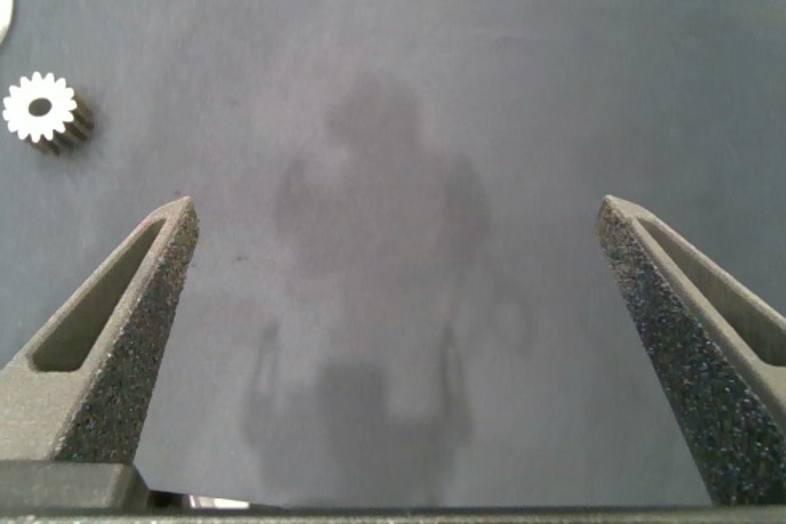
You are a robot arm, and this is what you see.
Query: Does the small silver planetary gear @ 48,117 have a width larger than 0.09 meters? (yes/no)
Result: no
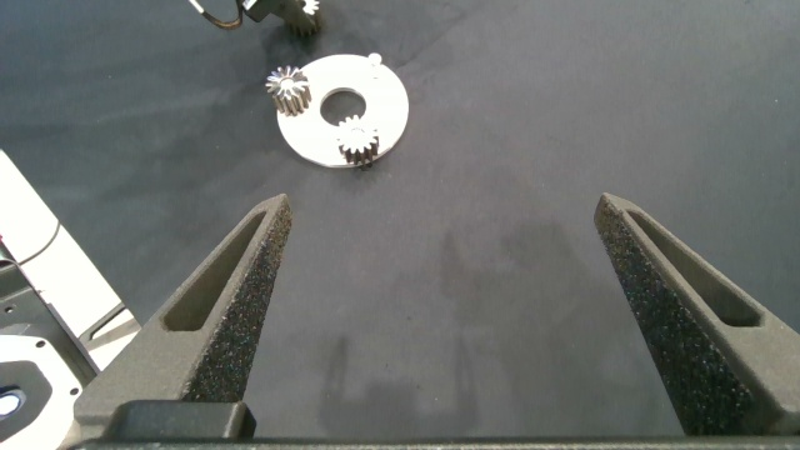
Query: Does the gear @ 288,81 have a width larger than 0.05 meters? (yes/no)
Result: no
